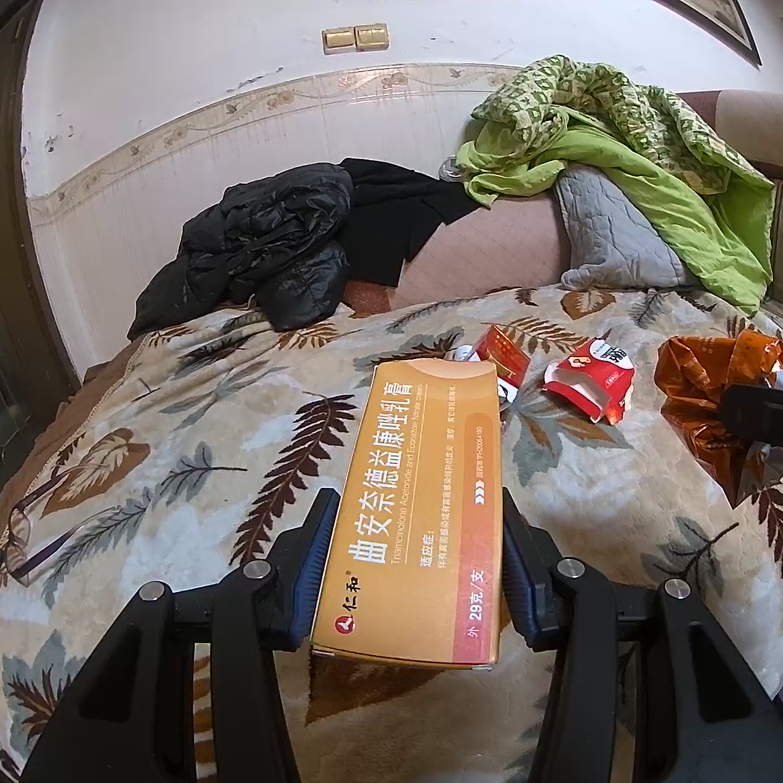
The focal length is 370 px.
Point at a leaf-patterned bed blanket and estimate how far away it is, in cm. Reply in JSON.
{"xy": [206, 444], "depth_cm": 29.9}
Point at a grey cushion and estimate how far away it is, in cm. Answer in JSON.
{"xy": [615, 246], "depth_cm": 56.7}
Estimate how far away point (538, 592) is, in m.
0.071
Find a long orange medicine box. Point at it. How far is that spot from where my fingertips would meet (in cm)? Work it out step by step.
Where the fingertips would meet: at (414, 498), depth ≈ 13.1 cm
Long orange medicine box: at (411, 580), depth ≈ 8.5 cm
Ahead = object depth − fingertip depth = 8.5 − 13.1 = -4.6 cm
Right of the fingertips ≈ -0.1 cm
Down from the fingertips ≈ 1.0 cm
Distance = √(ahead² + right² + down²) = √((-4.6)² + (-0.1)² + 1.0²) = 4.7 cm
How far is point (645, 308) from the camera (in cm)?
52.9
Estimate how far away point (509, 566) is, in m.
0.086
